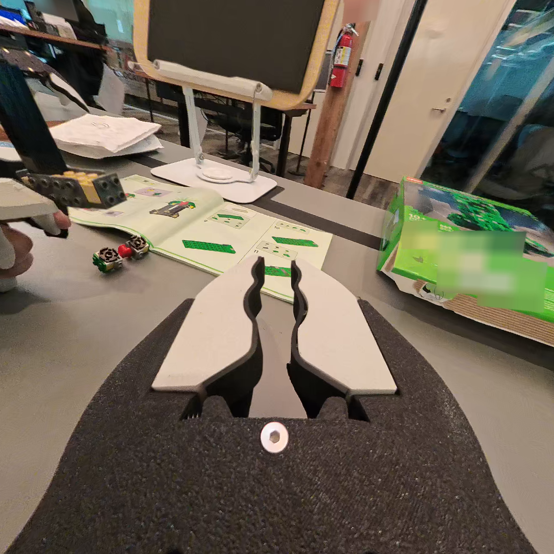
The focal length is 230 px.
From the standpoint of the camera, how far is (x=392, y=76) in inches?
43.99

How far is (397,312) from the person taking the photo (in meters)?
0.266

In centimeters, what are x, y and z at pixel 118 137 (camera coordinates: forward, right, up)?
(45.6, -31.0, 27.4)

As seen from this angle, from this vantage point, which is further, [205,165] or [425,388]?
[205,165]

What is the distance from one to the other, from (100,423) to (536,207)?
323.5 cm

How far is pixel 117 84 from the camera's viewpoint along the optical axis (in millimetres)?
2562

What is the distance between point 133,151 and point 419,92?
3576mm

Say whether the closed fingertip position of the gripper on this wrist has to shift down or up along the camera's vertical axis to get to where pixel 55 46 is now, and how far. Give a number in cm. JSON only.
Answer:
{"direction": "up", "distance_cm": 214.5}

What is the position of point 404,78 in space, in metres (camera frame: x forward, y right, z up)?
(2.741, 1.499, 2.346)

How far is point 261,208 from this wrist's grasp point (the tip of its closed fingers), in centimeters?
30.1

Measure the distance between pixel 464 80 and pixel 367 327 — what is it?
3.867m

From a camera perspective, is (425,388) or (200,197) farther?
(200,197)

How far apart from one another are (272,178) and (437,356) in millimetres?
483

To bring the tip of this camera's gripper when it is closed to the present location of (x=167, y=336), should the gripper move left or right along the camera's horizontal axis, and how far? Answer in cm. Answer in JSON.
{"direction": "left", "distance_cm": 3.6}

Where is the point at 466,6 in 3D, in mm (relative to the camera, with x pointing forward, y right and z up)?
(2303, 1874, 2684)

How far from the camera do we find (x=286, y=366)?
19.3 centimetres

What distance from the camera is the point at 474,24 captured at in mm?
2337

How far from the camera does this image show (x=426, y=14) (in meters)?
2.429

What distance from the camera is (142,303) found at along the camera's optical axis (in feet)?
0.720

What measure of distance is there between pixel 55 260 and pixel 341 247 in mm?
351

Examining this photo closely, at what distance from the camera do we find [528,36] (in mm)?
2320

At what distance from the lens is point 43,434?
0.136m

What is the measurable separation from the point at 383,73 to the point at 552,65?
1572mm

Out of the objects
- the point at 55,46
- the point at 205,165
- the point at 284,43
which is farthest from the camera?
the point at 55,46

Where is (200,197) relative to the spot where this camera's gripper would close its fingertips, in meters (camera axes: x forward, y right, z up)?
(0.233, -0.123, 0.119)

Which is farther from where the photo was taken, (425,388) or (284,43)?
(284,43)

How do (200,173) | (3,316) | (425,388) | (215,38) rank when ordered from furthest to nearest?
(200,173) > (215,38) > (3,316) > (425,388)
